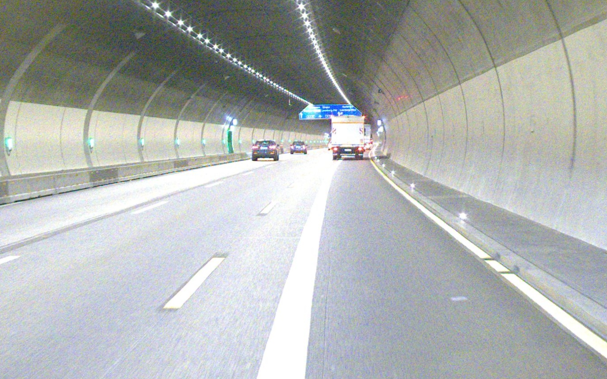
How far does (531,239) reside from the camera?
22.1 meters

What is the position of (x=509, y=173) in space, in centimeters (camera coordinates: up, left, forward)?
(34, -457, 3438)

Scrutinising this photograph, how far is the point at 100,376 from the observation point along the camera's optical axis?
1008 cm

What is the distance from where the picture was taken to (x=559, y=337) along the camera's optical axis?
11975mm

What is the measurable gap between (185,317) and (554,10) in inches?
516

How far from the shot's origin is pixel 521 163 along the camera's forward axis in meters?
32.4

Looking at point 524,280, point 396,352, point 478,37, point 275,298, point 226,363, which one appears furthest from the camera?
point 478,37

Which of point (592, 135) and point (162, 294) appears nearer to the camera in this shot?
point (162, 294)

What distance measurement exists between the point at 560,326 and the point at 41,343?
13.8 feet

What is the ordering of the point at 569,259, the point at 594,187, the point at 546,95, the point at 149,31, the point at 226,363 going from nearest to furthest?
the point at 226,363, the point at 569,259, the point at 594,187, the point at 546,95, the point at 149,31

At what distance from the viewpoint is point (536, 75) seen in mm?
29616

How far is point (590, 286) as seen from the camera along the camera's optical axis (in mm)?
15247

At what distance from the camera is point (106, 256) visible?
20182mm

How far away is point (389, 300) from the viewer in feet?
48.5

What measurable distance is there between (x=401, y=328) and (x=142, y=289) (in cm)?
406

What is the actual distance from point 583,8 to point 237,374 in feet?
44.4

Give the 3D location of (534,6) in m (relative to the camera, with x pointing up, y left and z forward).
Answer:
(3.13, -3.97, 26.64)

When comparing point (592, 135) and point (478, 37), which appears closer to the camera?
point (592, 135)

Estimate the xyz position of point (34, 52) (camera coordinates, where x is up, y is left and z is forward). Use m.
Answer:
(5.11, 10.06, 58.47)

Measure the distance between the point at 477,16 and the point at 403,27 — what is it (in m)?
20.5

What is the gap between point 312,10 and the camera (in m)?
77.7

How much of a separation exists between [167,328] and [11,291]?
11.6 feet

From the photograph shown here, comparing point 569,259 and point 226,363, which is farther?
point 569,259
